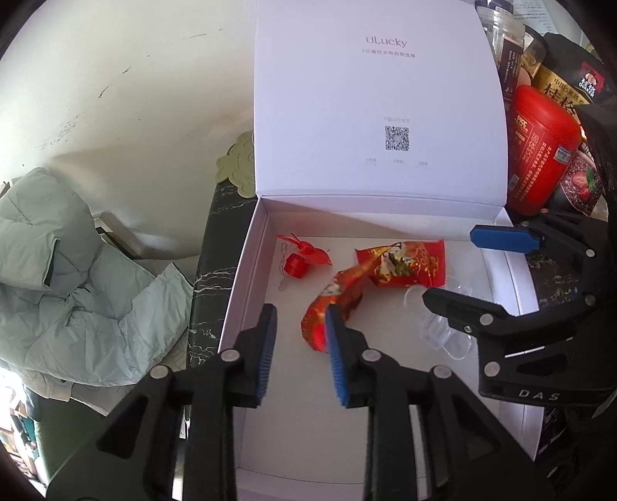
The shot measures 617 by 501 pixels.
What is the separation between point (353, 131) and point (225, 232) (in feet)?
0.554

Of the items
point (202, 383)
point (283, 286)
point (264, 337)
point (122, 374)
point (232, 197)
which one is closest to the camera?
point (202, 383)

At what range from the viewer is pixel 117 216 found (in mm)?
501

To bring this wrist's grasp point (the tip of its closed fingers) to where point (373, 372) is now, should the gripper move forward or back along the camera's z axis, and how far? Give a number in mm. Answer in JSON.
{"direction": "back", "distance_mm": 62}

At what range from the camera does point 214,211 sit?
0.900ft

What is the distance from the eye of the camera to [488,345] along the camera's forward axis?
7.4cm

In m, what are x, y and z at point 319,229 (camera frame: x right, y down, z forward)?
(0.017, -0.016, 0.215)

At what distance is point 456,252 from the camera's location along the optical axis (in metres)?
0.195

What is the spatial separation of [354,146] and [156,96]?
0.349m

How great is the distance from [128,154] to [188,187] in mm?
158

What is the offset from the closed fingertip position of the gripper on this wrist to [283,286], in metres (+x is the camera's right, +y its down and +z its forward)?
(-0.015, 0.000, 0.072)

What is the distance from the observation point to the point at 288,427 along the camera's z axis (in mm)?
139

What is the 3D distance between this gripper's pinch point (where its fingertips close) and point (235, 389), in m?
0.071

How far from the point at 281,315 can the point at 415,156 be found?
166 millimetres

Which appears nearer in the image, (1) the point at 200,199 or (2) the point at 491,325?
(2) the point at 491,325

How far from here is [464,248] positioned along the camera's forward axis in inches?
7.70

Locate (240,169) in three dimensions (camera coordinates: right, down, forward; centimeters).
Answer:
(-8.3, -10.7, 30.7)

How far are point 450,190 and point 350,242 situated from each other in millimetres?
103

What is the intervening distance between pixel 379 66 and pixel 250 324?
0.226 m

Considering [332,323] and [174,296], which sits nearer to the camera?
[332,323]

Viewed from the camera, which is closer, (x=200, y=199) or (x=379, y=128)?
(x=379, y=128)

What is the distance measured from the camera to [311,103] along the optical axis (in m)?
0.159

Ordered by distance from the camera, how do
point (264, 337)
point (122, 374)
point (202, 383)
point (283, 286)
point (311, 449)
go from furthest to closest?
1. point (122, 374)
2. point (283, 286)
3. point (311, 449)
4. point (264, 337)
5. point (202, 383)

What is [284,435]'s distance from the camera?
0.444ft

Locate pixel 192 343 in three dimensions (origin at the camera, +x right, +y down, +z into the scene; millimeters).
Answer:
(-100, 89, 188)

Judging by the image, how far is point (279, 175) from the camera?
18.1 centimetres

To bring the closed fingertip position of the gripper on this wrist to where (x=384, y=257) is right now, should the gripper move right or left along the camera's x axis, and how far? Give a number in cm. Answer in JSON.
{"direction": "right", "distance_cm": 6.5}
